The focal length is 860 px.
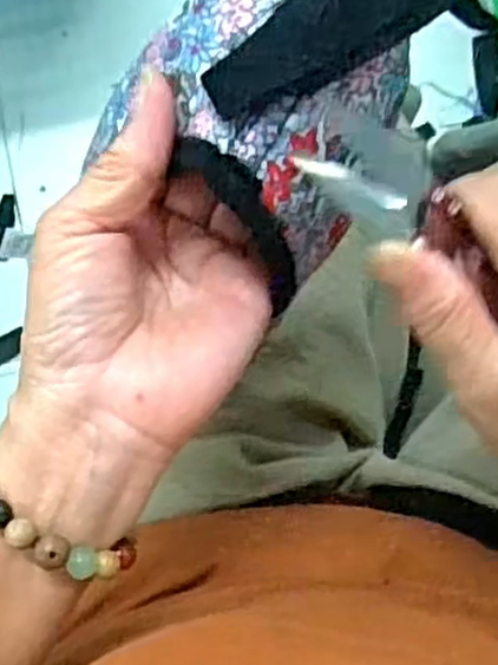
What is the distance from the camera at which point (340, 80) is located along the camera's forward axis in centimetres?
26.5

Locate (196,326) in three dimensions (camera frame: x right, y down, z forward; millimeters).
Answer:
(-17, -1, 272)

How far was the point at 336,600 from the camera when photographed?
286 millimetres

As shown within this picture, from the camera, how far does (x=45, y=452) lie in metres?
0.26

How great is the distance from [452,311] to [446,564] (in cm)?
17.0

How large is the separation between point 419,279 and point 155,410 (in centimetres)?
8.6

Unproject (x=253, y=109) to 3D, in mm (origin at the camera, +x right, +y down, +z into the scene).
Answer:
(0, -61, 253)

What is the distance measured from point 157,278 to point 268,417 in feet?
0.58

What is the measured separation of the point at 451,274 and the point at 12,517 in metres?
0.15

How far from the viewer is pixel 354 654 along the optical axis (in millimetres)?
246

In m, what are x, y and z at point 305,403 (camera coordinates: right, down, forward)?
(0.029, 0.039, 0.461)

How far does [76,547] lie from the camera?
0.862ft

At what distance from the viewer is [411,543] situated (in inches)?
15.54

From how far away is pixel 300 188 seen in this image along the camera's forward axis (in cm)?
26.7

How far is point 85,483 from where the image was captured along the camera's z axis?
257 mm

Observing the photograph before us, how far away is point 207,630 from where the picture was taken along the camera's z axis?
0.25 metres
